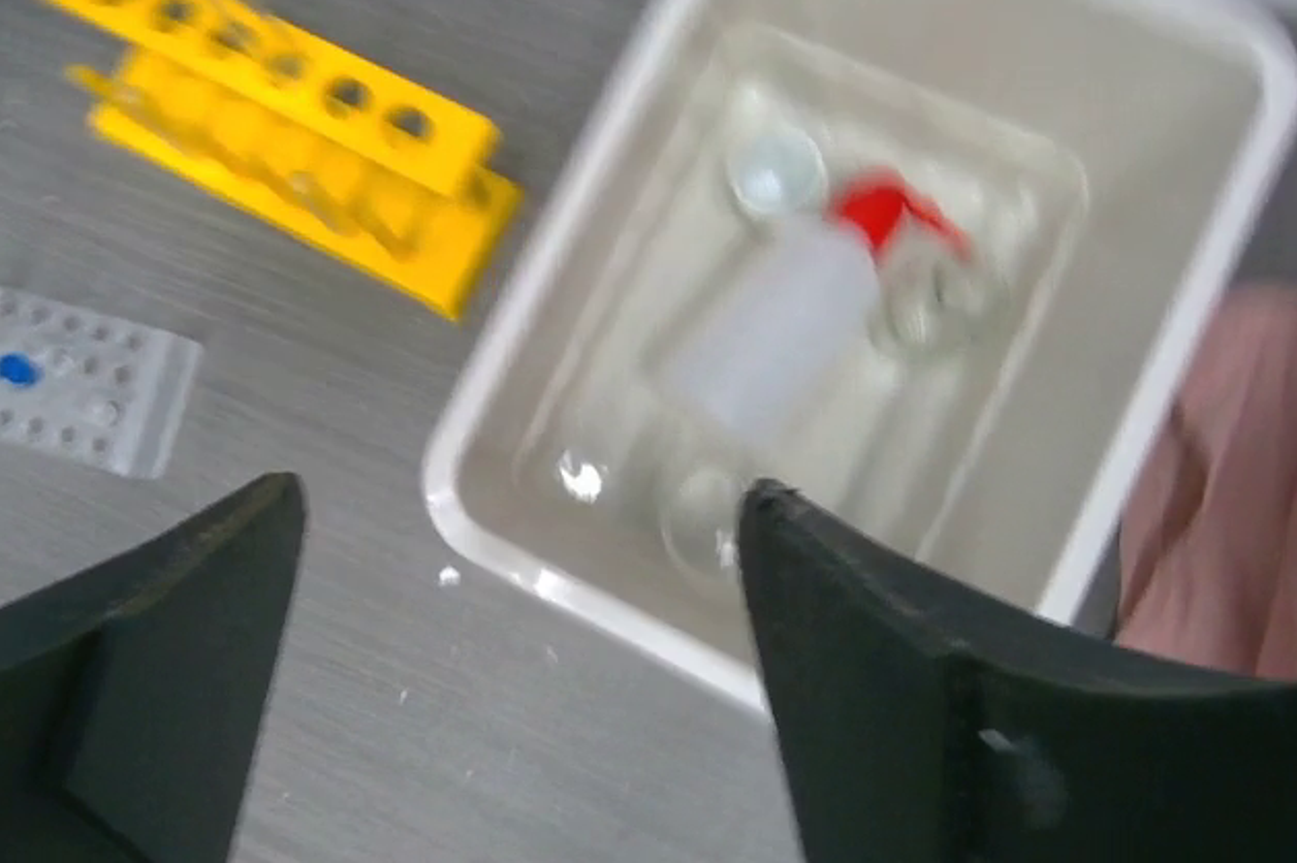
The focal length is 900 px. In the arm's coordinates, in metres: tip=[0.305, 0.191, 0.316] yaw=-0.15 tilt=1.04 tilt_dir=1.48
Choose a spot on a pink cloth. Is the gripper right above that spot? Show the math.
Pink cloth: at (1267, 531)
Where the gripper would land: (581, 512)
Offset right in the image ≈ 0.310 m
Offset up in the image ≈ -0.011 m
Image right, in the arm's axes = (cos(yaw), sin(yaw)) = (cos(-0.15), sin(-0.15)) = (0.989, -0.149)
Image up, in the arm's axes = (-sin(yaw), cos(yaw)) = (0.149, 0.989)
Move = offset right * image right + offset up * image up = 0.310 * (0.989, -0.149) + (-0.011) * (0.149, 0.989) = (0.305, -0.057) m
Target = tip + move = (0.305, 0.191) + (0.305, -0.057) = (0.610, 0.134) m
Distance to move = sqrt(0.305^2 + (-0.057)^2) = 0.310 m
Lined up (within 0.02 m)? 0.310 >= 0.02, so no
